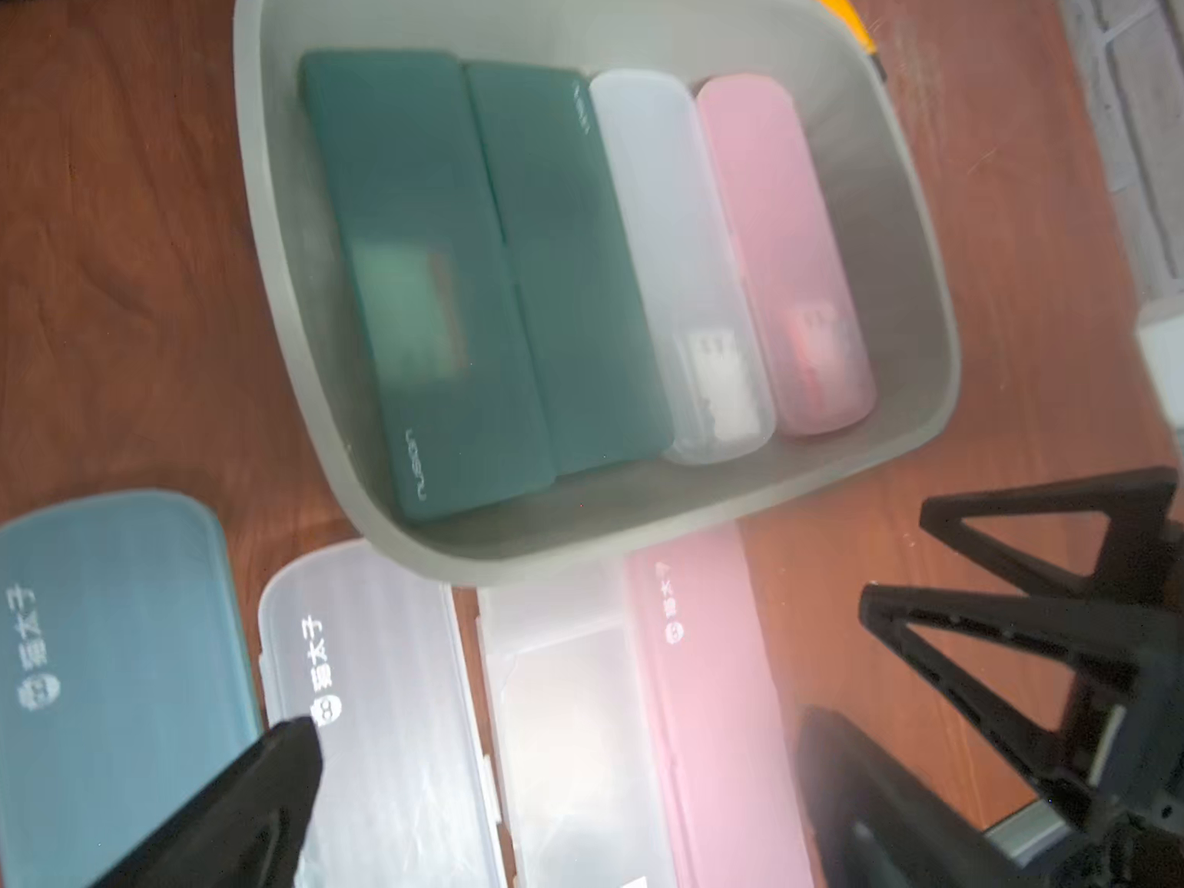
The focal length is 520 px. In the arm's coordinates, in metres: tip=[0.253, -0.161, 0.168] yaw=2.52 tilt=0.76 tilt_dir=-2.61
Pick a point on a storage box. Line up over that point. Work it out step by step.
Storage box: pixel (694, 24)
Going straight down, the gripper lands at: (445, 631)
Gap right in the picture: about 0.119 m
Gap up in the picture: about 0.306 m
Picture right, in the arm's axes = (cos(yaw), sin(yaw)) = (cos(2.52), sin(2.52)) = (-0.813, 0.582)
Picture up, in the arm's axes = (-sin(yaw), cos(yaw)) = (-0.582, -0.813)
Move = gap right * picture right + gap up * picture up = 0.119 * (-0.813, 0.582) + 0.306 * (-0.582, -0.813) = (-0.275, -0.180) m
New position = tip + move = (0.253, -0.161) + (-0.275, -0.180) = (-0.022, -0.341) m
Length of the move = sqrt((-0.275)^2 + (-0.180)^2) = 0.329 m
Lined up before moving (within 0.02 m)? 0.329 >= 0.02, so no
